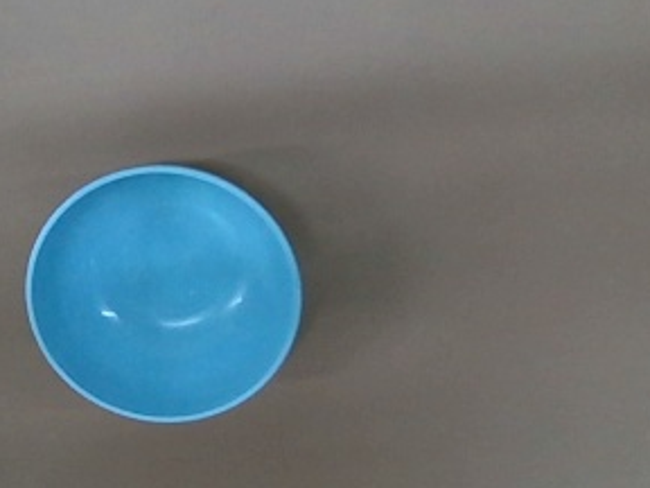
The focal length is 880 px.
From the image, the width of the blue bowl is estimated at 13.5 cm.
